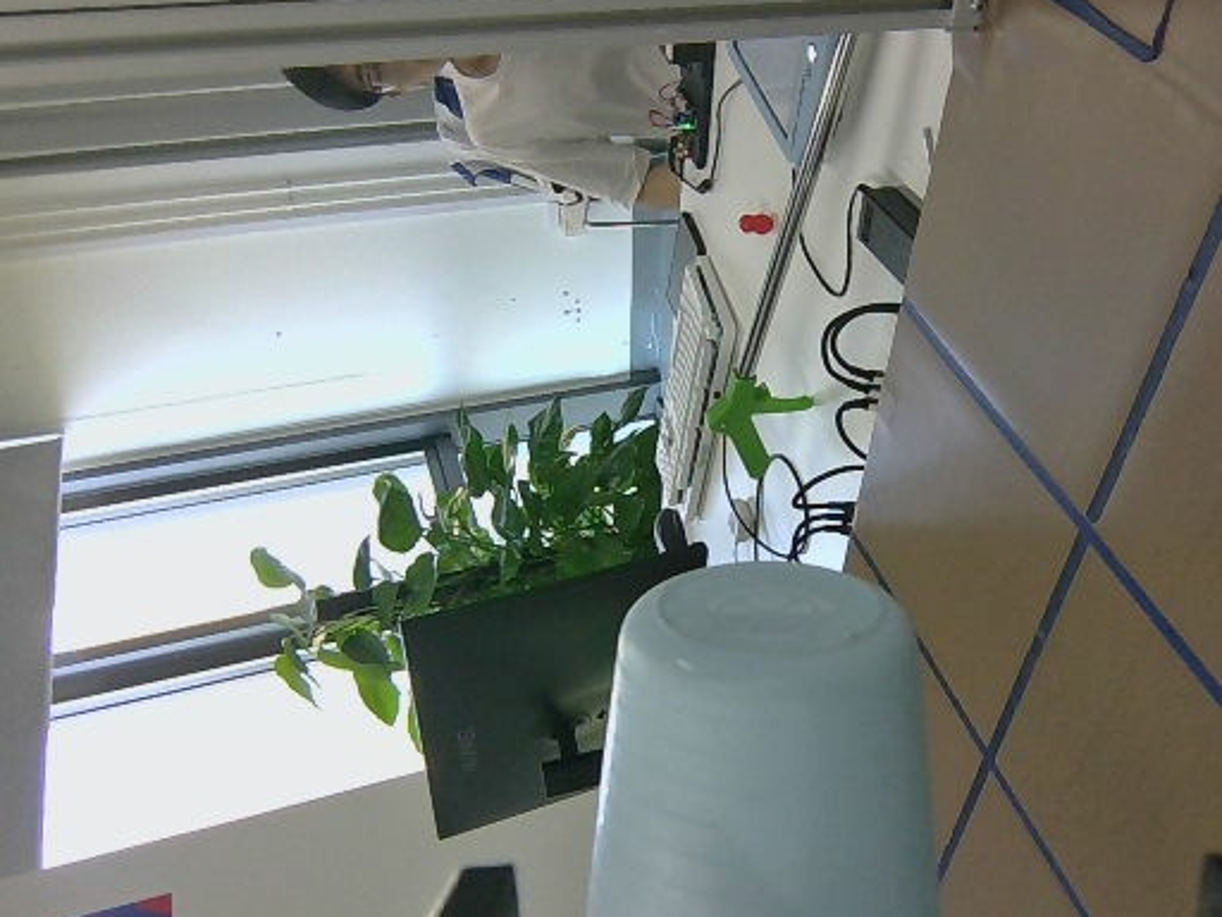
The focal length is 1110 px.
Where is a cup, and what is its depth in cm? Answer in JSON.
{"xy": [764, 808], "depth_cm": 21.0}
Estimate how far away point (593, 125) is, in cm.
165.4
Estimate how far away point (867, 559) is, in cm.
94.0
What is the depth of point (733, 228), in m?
1.281
